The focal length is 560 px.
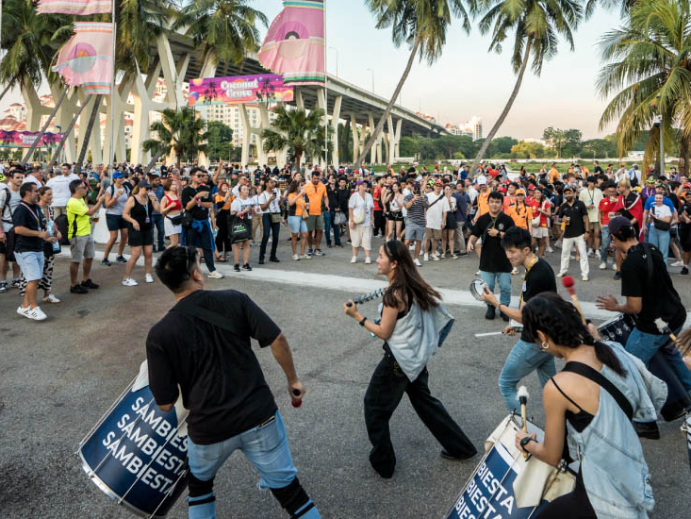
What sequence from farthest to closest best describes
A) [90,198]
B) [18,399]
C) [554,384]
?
[90,198] → [18,399] → [554,384]

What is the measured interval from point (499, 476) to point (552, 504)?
0.26m

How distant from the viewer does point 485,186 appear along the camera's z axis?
13944 mm

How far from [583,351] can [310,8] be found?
24560mm

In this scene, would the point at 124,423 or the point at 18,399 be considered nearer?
the point at 124,423

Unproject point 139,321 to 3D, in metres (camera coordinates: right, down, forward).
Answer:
(-2.73, 0.83, 7.80)

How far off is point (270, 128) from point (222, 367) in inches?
1778

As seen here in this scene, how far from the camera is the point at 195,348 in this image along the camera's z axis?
9.05 ft

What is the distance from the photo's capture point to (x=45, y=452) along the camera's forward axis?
429 cm

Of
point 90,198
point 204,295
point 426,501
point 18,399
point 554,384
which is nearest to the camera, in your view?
point 554,384

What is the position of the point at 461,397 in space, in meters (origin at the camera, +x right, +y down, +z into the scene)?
(1.05, 1.24, 4.92)

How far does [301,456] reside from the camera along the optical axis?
4060 mm

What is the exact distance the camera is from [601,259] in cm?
1156

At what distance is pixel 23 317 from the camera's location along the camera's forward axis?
26.6 ft

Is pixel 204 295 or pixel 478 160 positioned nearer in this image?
pixel 204 295

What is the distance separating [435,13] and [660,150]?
50.3 feet

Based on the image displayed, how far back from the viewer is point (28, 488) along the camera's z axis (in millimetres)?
3814

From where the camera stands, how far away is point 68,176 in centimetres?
1324

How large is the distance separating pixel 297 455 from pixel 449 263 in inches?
338

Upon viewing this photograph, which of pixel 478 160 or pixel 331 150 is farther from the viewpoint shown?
pixel 331 150

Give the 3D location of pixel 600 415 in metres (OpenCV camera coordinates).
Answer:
(1.00, 0.61, 2.09)

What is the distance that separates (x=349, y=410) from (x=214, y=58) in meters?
43.3

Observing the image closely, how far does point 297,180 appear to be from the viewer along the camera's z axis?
13.0 metres
